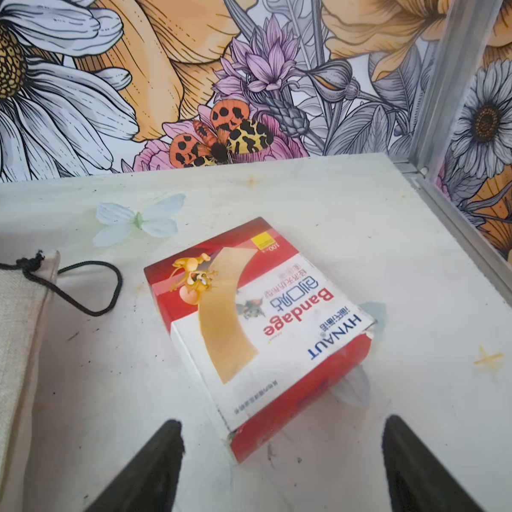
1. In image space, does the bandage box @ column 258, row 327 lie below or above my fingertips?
above
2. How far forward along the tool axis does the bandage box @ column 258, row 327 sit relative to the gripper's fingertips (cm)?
8.1
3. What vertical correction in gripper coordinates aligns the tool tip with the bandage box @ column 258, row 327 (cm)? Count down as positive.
2.3
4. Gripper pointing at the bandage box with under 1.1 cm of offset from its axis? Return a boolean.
false
